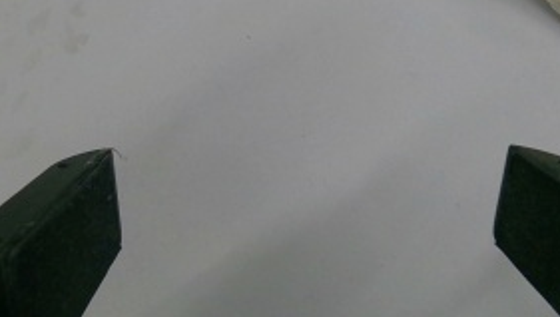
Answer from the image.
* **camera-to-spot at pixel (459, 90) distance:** 15.9 cm.
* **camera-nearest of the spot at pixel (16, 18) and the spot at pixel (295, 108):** The spot at pixel (295, 108).
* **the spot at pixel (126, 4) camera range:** 20.5 cm.
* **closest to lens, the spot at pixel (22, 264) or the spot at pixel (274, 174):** The spot at pixel (22, 264).
